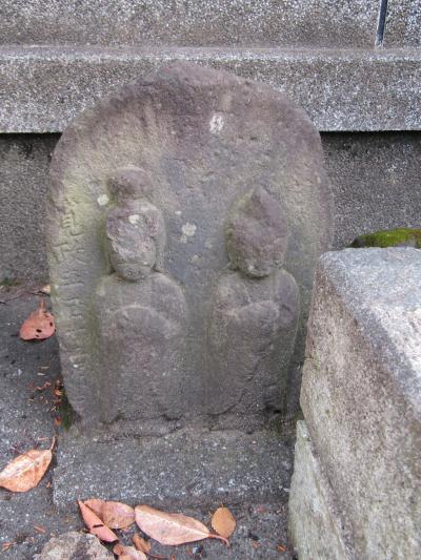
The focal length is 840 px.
### How far does the dry brown leaf near x=172, y=526 extend at its longest? Roughly is fine. Spell it out.
twelve centimetres

### How far does the stone base near x=174, y=470 extend at its longest? Roughly is fine. Spell it out.
thirty-one centimetres

### How wide is the dry brown leaf near x=172, y=526, for grasping purposes? Roughly is fine. Spell it out.
four centimetres

### How far from the camera would you say the dry brown leaf near x=172, y=526 is? Roughly is fine. Spell it out.
one hundred four centimetres

### how far away is the stone base near x=174, y=470 from the camera in this shot
Roughly is fine. Spell it out.
one hundred nine centimetres

### Tell me the width of the carved stone figure near x=181, y=244 in the real world. Roughly is fine. Spell it out.
thirty-three centimetres

